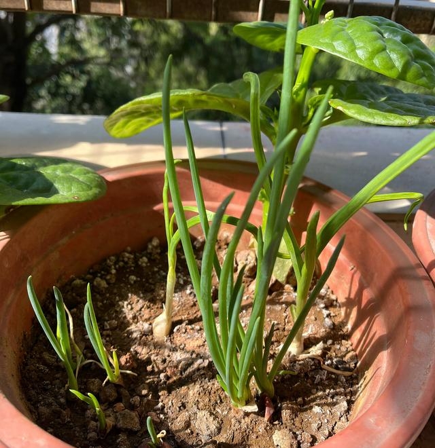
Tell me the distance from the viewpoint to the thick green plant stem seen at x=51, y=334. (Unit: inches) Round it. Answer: 15 inches
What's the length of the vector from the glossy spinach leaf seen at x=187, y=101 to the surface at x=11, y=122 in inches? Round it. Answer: 11 inches
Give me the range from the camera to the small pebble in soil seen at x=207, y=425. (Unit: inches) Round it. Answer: 17 inches
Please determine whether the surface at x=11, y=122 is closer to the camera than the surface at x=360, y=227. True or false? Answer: false
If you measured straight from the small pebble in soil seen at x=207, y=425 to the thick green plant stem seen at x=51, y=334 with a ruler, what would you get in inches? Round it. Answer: 4 inches
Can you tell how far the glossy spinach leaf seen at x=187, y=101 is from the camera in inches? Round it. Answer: 18 inches
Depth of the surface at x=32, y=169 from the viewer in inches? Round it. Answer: 19 inches
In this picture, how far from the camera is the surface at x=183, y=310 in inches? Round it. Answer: 19 inches
